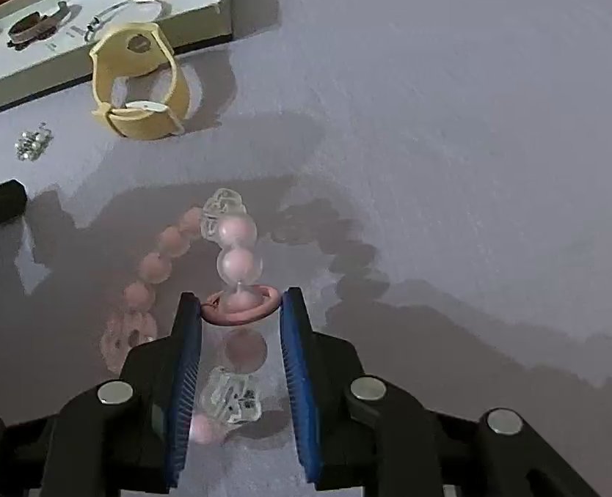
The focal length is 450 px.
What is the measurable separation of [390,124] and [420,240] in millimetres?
63

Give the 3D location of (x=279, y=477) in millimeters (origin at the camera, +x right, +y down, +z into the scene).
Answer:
(-6, 73, 130)

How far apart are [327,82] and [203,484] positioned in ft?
0.64

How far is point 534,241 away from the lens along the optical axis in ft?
0.53

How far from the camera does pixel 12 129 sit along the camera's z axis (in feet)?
0.83

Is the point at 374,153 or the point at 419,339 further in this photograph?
the point at 374,153

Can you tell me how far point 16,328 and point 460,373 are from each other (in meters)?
0.18

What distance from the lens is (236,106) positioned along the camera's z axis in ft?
0.74

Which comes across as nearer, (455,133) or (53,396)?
(53,396)

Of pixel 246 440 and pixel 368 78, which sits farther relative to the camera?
pixel 368 78

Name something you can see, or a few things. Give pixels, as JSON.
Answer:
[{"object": "pink bead bracelet", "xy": [235, 262]}]

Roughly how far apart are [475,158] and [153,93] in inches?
7.17

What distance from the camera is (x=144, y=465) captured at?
0.211ft

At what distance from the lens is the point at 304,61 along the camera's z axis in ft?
0.78

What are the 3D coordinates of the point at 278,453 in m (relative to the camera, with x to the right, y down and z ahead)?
(-0.007, 0.066, 0.134)

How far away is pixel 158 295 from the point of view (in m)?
0.16

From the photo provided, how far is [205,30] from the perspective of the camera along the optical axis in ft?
0.82

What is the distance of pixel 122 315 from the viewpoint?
0.517 feet
